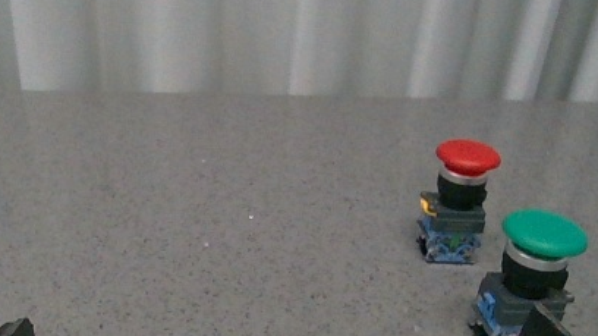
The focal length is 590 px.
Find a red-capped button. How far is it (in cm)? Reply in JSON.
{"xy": [469, 157], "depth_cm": 35.6}
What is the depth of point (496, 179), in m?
0.502
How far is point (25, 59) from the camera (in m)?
0.678
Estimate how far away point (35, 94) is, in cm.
69.9
